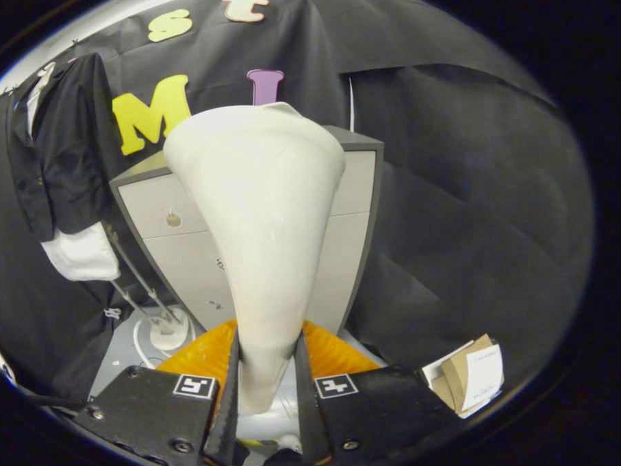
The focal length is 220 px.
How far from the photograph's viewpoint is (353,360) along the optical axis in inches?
3.39

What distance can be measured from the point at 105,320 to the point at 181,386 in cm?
33.2

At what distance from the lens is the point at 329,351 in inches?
3.75

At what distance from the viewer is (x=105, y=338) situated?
180 millimetres

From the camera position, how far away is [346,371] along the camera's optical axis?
0.257 ft

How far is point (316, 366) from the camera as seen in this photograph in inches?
3.26

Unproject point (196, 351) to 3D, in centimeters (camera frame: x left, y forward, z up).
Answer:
(5.3, 8.2, -6.8)

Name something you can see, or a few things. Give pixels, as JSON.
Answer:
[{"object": "thin stand", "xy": [160, 304]}, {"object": "black garment", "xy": [56, 160]}, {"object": "grey drawer cabinet", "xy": [357, 187]}, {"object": "garment steamer", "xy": [261, 242]}]

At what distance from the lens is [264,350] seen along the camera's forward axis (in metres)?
0.093

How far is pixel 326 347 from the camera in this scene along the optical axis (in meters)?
0.100

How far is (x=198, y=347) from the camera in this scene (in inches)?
3.46

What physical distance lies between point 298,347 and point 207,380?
5.5 centimetres

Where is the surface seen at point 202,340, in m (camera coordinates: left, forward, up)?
(0.055, 0.094, -0.068)
